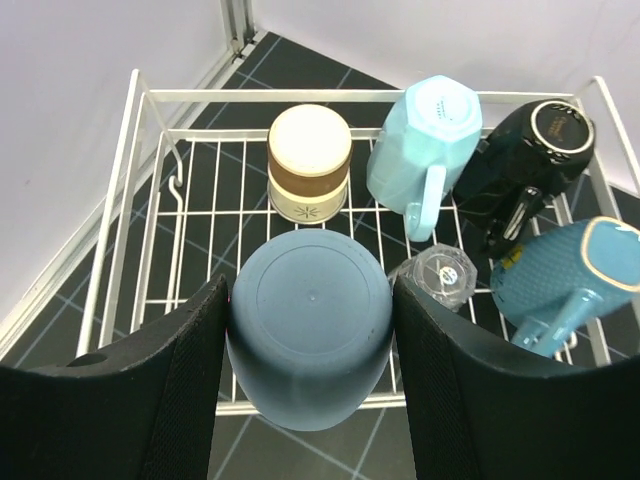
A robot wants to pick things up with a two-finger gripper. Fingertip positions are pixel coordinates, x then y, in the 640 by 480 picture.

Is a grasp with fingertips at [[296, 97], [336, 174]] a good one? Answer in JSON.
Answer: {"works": false, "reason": "finger_hits_object"}

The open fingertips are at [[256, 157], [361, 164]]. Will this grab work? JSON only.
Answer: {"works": true}

